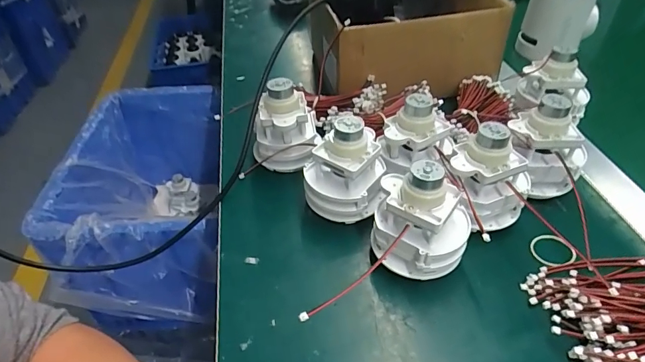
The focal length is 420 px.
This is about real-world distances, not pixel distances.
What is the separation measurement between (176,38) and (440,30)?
5.421ft

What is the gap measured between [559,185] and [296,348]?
0.875 feet

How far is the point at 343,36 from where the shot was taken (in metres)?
0.418

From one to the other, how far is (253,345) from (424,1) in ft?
1.687

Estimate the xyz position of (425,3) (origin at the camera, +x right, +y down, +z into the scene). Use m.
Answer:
(0.147, -0.253, 0.594)

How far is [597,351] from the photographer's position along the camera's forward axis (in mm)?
262

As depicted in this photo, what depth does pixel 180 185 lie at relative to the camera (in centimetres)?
99.4

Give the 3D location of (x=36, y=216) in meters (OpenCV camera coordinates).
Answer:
(-0.433, 0.054, 0.630)

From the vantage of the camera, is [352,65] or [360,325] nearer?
[360,325]

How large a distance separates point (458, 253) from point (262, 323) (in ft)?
0.496

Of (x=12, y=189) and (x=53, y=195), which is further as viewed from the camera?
(x=12, y=189)

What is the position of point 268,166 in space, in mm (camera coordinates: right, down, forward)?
(-54, -14, 414)

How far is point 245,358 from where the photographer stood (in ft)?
0.932

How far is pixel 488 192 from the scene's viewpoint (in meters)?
0.340

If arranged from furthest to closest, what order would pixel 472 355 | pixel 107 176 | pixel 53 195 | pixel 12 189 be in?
pixel 12 189 > pixel 107 176 > pixel 53 195 > pixel 472 355

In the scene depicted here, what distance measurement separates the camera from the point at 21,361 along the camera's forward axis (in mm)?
248

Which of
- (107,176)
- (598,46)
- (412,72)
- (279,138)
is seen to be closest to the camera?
(279,138)

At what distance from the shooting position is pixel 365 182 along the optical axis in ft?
1.136

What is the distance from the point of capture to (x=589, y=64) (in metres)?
1.104

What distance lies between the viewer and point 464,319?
0.990 ft

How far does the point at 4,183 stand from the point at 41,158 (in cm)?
21.8

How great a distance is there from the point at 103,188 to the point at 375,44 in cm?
60.8

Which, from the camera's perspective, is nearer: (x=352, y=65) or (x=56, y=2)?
(x=352, y=65)
